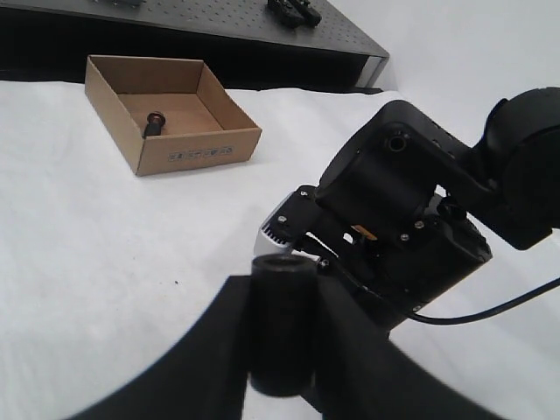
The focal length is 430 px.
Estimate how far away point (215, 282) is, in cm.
38.5
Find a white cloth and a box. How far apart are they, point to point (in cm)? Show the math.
White cloth: pixel (115, 257), depth ≈ 36.3 cm
Box: pixel (189, 144), depth ≈ 45.3 cm
Gap across the image ≈ 11.3 cm
Depth gap = 45.3 - 36.3 = 9.0 cm
Distance = sqrt(gap across the image^2 + depth gap^2) = sqrt(11.3^2 + 9.0^2) = 14.4 cm
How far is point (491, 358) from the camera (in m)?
0.45
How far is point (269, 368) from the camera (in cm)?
10.6
